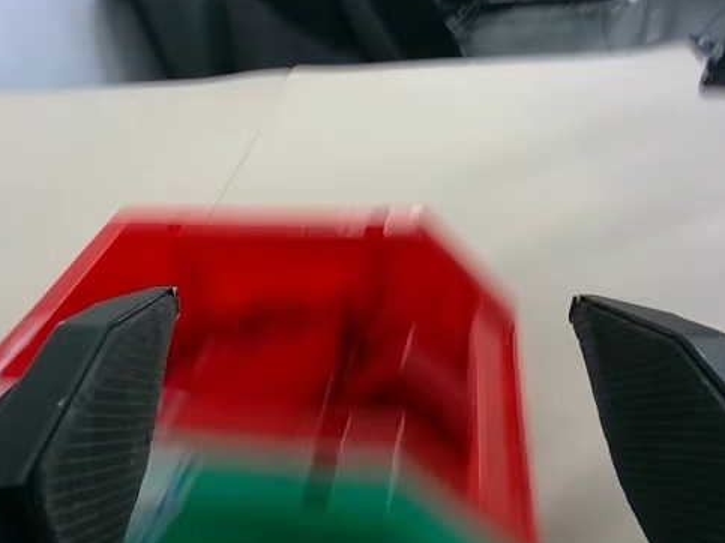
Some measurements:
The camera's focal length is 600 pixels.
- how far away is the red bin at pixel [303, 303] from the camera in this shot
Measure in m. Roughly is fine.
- Somewhere near 0.27 m.
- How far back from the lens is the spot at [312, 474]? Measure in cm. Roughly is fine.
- About 14 cm from the camera.
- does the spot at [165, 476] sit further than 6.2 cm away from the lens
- yes
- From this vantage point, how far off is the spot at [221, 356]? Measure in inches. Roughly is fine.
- I'd estimate 10 in.
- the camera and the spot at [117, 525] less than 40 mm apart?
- no
